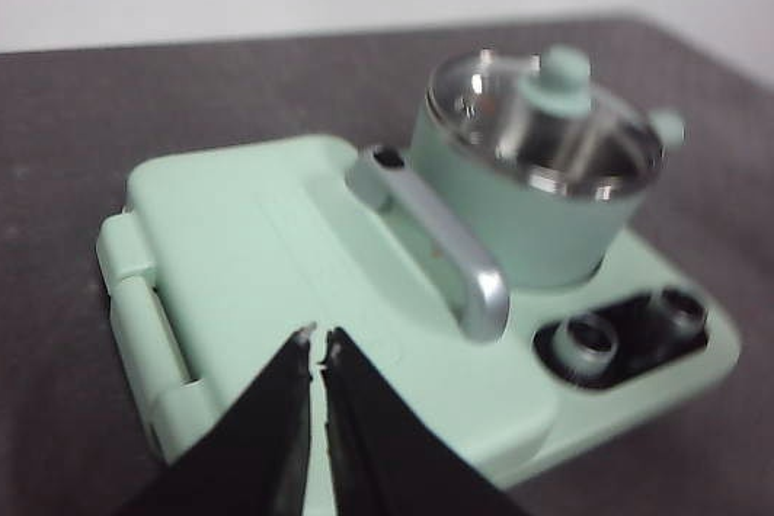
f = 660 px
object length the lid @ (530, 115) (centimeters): 16.0
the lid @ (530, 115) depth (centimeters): 43.4
